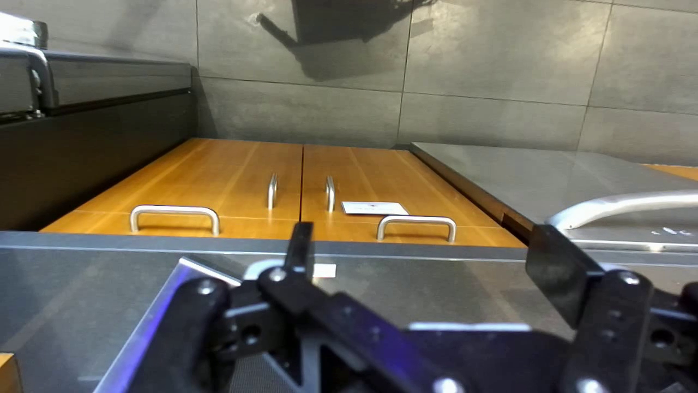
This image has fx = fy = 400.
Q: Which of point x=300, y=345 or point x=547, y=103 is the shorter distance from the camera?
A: point x=300, y=345
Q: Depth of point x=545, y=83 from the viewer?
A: 1.23 meters
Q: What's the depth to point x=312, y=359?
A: 0.10 meters
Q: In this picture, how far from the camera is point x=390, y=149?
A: 1.24 meters
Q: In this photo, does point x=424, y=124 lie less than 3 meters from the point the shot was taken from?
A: yes
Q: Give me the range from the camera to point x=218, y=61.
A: 1.12 meters
